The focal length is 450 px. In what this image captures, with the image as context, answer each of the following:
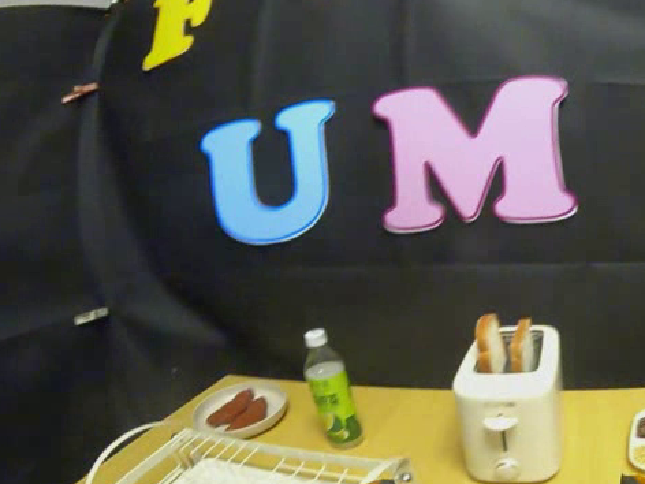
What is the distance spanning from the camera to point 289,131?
90.2cm

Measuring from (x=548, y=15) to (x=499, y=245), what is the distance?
0.508 m

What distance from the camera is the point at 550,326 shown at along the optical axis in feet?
2.334

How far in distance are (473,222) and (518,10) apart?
0.474 m

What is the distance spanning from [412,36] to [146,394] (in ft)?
3.906

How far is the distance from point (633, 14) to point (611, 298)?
627 mm

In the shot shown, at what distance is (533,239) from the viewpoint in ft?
2.329

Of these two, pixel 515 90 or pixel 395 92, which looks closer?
pixel 515 90

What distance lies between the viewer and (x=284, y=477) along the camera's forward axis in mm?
555

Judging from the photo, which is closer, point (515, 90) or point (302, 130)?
point (515, 90)

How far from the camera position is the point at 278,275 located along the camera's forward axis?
37.88 inches

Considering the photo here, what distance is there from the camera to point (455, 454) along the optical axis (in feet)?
1.783

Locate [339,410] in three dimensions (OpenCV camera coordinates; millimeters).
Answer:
(12, 279, 622)

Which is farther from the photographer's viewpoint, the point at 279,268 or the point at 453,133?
the point at 279,268

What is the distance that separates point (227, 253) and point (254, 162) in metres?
0.236

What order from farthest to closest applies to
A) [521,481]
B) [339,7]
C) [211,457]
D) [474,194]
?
1. [339,7]
2. [474,194]
3. [211,457]
4. [521,481]

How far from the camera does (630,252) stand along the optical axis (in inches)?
24.87

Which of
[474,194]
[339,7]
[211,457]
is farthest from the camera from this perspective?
[339,7]

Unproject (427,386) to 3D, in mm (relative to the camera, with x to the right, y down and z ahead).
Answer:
(200, 333, 842)

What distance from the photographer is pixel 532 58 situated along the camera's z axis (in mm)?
674

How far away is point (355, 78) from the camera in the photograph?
0.826m

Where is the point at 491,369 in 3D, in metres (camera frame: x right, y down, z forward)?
(0.197, 0.176, 0.487)

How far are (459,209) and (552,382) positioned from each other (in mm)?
425
